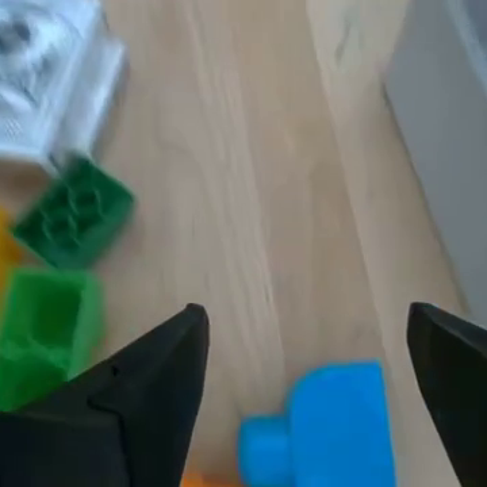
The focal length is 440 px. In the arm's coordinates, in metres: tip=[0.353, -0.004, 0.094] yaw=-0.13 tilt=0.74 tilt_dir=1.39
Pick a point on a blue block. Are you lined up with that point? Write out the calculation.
Blue block: pixel (321, 417)
Going straight down, the gripper lands at: (278, 365)
Offset right in the picture ≈ 0.013 m
Offset up in the picture ≈ -0.023 m
Picture right, in the arm's axes = (cos(yaw), sin(yaw)) = (cos(-0.13), sin(-0.13)) = (0.992, -0.130)
Picture up, in the arm's axes = (-sin(yaw), cos(yaw)) = (0.130, 0.992)
Move = offset right · picture right + offset up · picture up = 0.013 · (0.992, -0.130) + (-0.023) · (0.130, 0.992) = (0.010, -0.025) m
Goal = tip + move = (0.353, -0.004) + (0.010, -0.025) = (0.363, -0.029) m
Distance to move = √(0.010² + (-0.025)²) = 0.027 m
Lined up (within 0.02 m)? 0.027 ≥ 0.02, so no
